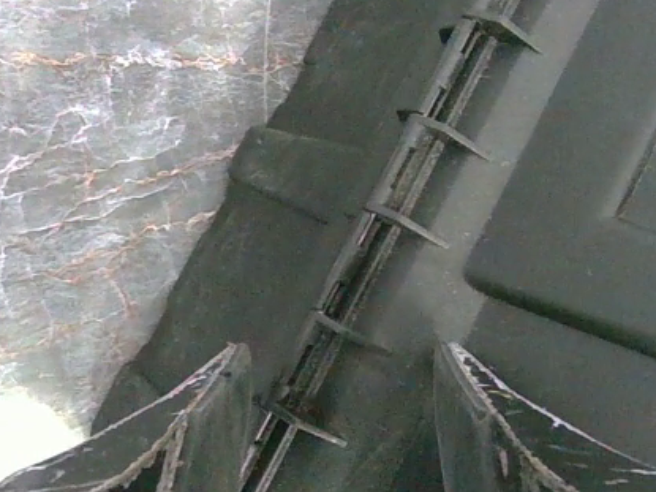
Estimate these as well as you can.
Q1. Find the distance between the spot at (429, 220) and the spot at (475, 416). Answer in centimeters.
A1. 6.0 centimeters

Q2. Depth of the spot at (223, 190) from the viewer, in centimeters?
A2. 25.2 centimeters

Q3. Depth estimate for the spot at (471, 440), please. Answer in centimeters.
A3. 9.7 centimeters

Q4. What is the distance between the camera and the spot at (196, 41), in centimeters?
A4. 22.6 centimeters

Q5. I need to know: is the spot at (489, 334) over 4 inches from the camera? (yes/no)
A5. yes

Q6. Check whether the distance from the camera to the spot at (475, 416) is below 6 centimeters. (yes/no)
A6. no

